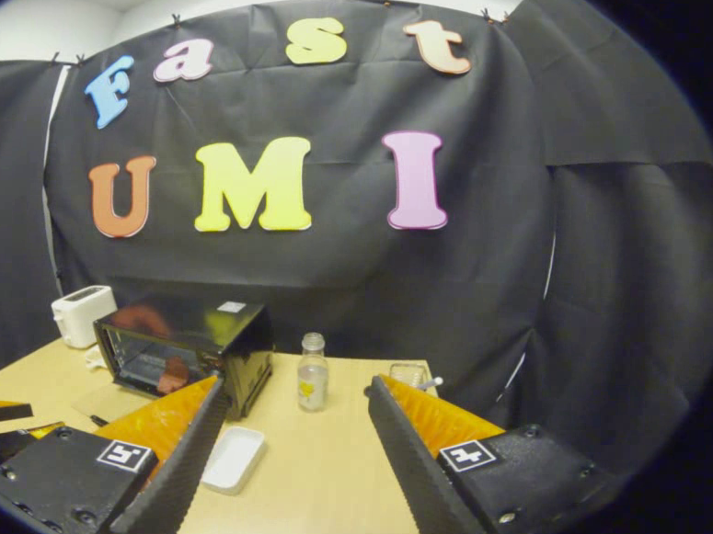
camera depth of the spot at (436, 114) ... 71.8 centimetres
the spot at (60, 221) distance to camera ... 75.6 centimetres
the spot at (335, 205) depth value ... 79.0 centimetres
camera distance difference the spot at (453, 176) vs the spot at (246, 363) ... 25.4 centimetres
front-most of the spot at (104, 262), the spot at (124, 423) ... the spot at (124, 423)
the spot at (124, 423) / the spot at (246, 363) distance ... 46.6 centimetres
